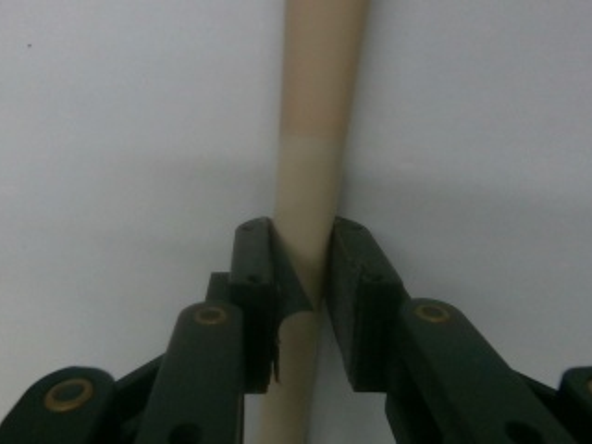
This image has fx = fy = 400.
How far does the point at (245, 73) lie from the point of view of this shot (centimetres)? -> 11.3 centimetres
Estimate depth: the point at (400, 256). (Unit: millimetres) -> 117 millimetres
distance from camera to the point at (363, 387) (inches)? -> 3.1 inches
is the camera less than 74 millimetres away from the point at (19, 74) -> no
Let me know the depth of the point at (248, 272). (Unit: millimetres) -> 75 millimetres
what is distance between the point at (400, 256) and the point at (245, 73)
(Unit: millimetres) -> 68 millimetres
